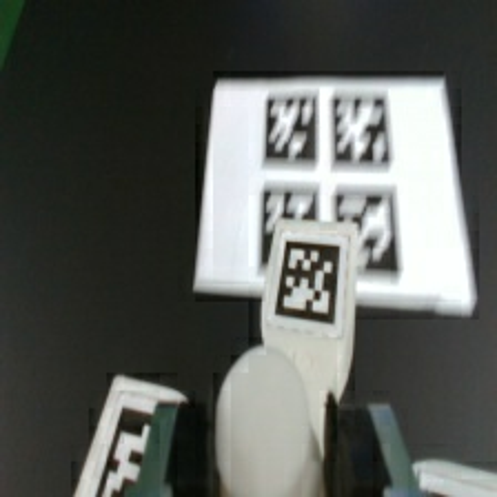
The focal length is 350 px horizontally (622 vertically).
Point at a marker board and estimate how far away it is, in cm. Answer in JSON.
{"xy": [333, 189], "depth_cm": 29.7}
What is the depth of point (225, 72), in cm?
35.2
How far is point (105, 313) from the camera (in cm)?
28.8
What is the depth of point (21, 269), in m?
0.310
